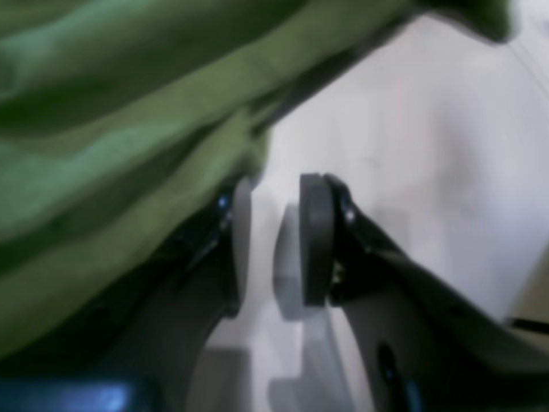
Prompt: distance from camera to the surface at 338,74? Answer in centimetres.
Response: 14.4

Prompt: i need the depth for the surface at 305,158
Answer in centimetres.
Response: 13.4

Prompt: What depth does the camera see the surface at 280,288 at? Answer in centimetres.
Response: 12.2

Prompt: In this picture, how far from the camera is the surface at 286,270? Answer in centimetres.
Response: 12.4

